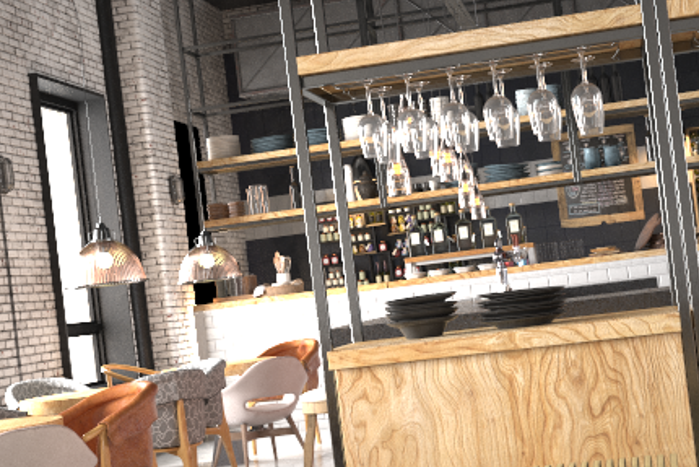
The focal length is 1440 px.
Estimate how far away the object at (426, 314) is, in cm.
505.1
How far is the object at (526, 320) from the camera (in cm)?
496.3
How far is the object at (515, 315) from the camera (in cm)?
496.3
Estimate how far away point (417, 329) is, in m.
5.02
